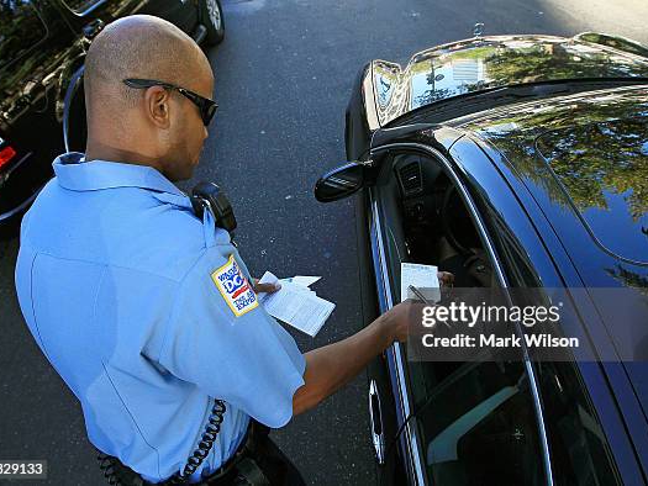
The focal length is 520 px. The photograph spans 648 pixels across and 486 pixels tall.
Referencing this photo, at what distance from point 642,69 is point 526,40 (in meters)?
0.75

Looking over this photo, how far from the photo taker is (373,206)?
2287mm

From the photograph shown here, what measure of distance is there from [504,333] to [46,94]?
3046 millimetres

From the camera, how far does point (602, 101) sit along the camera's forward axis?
185 cm

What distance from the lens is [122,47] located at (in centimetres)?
120

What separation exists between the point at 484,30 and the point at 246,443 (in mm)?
5154

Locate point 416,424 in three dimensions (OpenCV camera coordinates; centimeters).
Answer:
(27, 54, 152)

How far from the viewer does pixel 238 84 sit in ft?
16.5

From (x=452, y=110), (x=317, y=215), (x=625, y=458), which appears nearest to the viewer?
(x=625, y=458)

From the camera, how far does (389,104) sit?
3.00 metres

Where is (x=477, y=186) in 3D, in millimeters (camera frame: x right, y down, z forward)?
(447, -164, 1500)

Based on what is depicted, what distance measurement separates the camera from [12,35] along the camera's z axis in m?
3.09

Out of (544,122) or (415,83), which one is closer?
(544,122)

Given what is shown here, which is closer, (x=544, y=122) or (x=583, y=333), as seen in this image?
(x=583, y=333)

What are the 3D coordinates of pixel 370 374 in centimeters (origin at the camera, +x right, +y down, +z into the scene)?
(18, 50, 195)

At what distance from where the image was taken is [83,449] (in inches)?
98.2

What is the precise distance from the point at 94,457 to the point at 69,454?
0.42 ft

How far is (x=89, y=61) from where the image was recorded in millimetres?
1247

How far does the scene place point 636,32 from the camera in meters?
5.26

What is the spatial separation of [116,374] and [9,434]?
6.55 ft

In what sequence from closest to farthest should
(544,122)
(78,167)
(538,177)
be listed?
1. (78,167)
2. (538,177)
3. (544,122)

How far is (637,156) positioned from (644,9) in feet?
18.5

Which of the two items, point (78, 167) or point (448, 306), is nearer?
point (78, 167)
